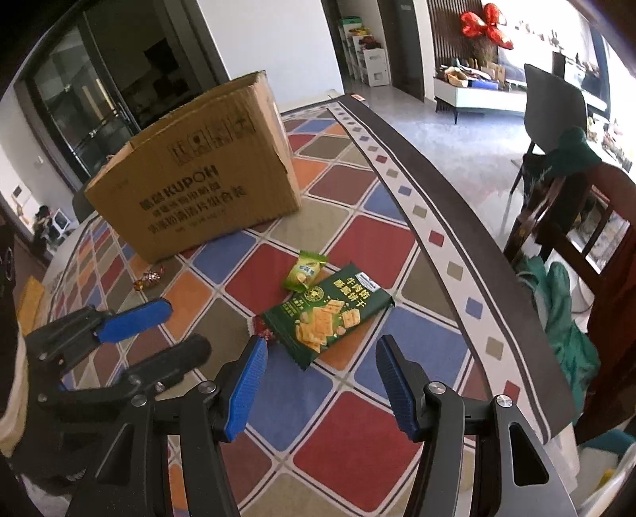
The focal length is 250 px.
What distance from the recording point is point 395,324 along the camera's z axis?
0.581ft

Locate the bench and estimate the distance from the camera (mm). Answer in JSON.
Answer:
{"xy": [358, 438], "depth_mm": 134}

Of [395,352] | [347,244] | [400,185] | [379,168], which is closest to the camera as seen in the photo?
[395,352]

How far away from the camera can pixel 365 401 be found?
14.9cm

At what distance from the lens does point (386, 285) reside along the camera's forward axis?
0.197 m

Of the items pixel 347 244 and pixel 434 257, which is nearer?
pixel 434 257

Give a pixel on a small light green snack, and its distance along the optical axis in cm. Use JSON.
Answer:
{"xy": [304, 270], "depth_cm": 20.5}

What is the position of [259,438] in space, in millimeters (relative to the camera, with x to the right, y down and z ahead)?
(-45, 120, 146)

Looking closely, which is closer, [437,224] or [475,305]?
[475,305]

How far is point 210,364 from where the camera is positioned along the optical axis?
0.630 feet

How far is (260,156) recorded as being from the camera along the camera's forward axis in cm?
20.0

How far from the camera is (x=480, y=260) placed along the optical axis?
0.612 feet

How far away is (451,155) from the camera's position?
4.720 ft

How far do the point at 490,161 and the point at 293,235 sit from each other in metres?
1.837

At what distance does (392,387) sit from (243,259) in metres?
0.206

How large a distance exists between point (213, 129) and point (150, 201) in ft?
0.356

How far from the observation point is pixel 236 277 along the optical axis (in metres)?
0.239

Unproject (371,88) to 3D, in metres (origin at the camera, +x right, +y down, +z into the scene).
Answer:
(0.686, -2.531, 2.602)

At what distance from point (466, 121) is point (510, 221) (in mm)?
1360

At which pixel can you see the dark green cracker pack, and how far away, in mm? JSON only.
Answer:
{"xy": [330, 316], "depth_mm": 165}
